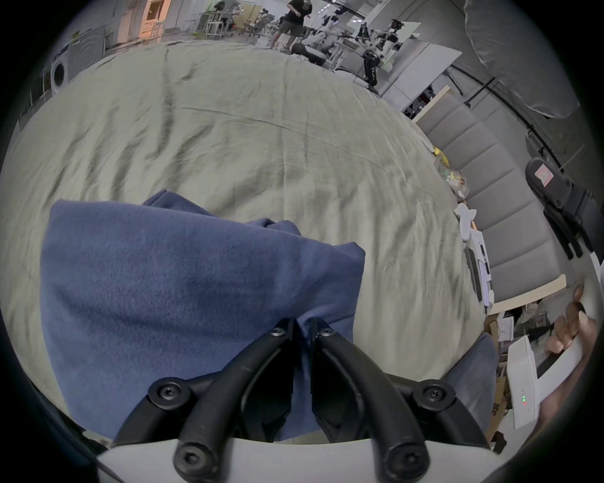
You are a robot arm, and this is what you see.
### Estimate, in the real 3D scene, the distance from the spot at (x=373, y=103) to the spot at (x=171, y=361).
roughly 87.8 cm

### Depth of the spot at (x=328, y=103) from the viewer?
roughly 32.5 cm

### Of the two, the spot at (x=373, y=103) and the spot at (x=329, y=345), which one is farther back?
the spot at (x=373, y=103)

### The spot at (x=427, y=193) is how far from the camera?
roughly 36.0 cm

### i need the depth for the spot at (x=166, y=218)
roughly 8.6 cm

